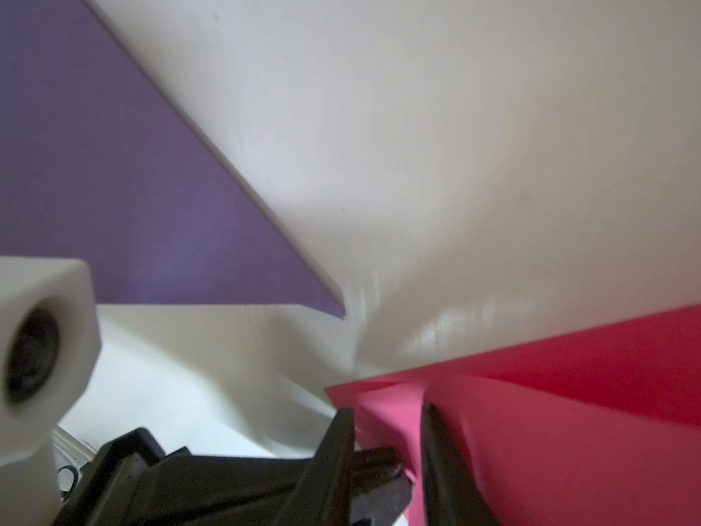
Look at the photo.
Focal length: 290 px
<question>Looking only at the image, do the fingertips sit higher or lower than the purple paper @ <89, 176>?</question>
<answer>lower</answer>
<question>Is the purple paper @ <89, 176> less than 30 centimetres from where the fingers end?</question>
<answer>yes</answer>
